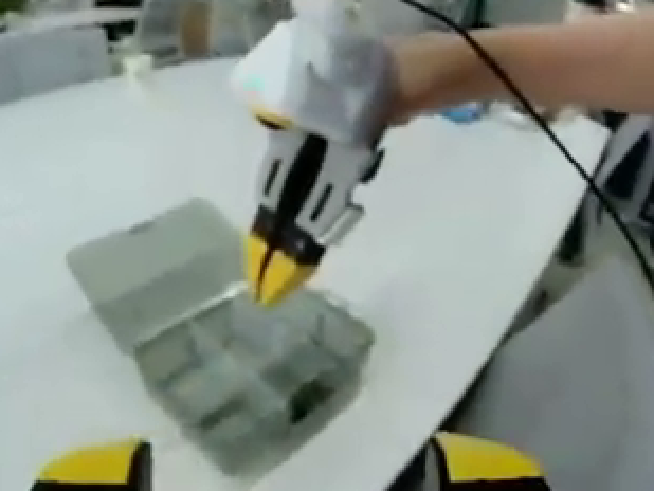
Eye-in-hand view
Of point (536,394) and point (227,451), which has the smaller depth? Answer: point (227,451)
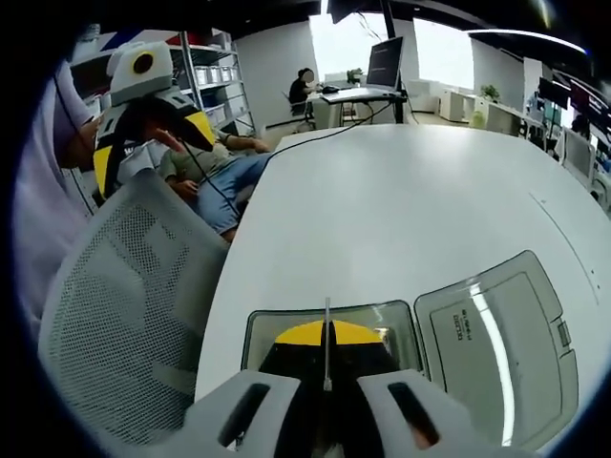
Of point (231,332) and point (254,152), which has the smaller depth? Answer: point (231,332)
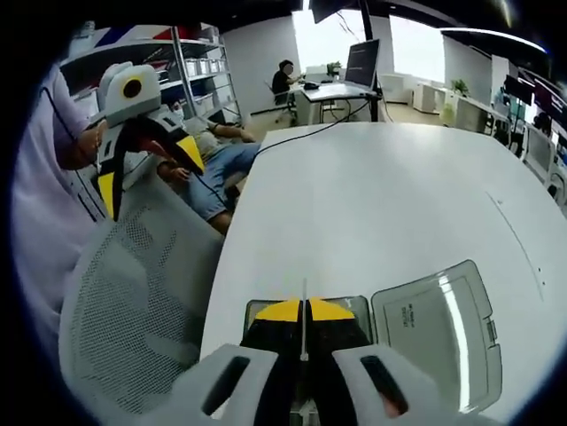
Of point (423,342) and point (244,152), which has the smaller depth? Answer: point (423,342)
